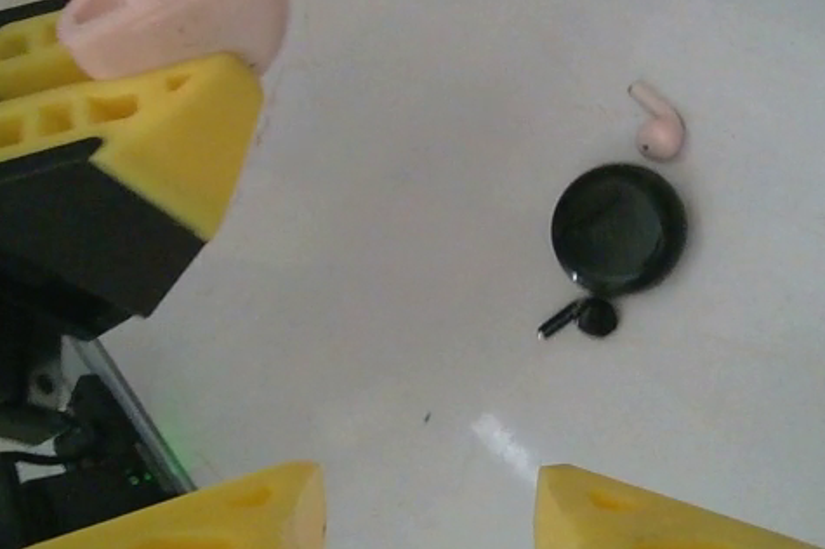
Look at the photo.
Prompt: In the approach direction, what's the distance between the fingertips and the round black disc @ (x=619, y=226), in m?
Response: 0.153

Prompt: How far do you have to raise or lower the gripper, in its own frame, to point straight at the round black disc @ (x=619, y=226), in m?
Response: down by 0.029

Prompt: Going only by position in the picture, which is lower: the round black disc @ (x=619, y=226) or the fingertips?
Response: the fingertips

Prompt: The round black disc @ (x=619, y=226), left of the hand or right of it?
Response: right

